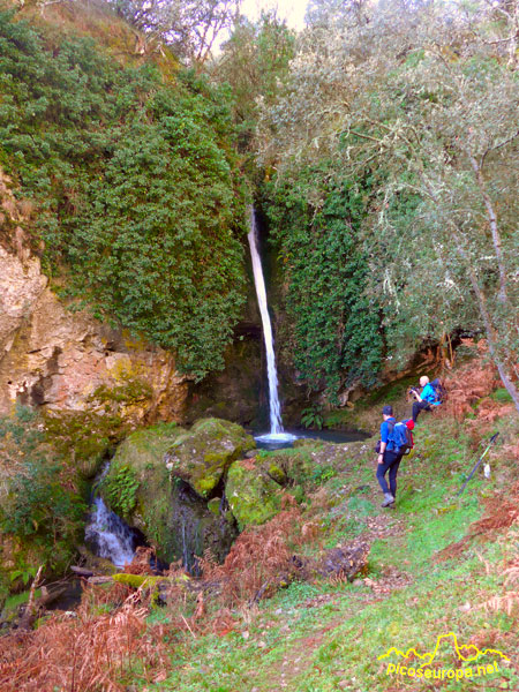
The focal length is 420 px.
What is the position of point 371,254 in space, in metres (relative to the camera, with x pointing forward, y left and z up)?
(13.68, -3.63, 2.96)

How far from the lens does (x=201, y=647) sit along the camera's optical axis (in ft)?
15.9

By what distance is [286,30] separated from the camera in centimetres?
1822

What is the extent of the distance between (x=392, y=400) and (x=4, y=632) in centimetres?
1233

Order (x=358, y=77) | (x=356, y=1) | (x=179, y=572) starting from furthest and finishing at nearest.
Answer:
(x=356, y=1) > (x=358, y=77) > (x=179, y=572)

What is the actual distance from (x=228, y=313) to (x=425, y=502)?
30.0ft

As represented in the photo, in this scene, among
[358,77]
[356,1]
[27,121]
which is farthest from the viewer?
[356,1]

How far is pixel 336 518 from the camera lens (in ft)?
26.6

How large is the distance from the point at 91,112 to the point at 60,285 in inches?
211

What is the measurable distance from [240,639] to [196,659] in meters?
0.53

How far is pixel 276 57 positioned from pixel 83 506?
1869 cm

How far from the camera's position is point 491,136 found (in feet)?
23.0

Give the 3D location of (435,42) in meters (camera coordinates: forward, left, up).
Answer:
(8.20, -3.40, 5.87)

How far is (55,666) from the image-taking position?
13.1ft

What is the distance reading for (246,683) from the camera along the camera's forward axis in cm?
396

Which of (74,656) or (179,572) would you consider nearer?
(74,656)

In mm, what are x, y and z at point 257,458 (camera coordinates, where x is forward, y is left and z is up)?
(10445, 43, -2768)

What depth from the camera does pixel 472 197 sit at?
7.46 metres

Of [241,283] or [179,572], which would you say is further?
[241,283]

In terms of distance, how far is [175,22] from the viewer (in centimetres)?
1608

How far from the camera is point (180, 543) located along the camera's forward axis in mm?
9914

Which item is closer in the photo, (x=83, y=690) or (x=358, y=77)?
(x=83, y=690)

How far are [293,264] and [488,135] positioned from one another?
9.68 metres
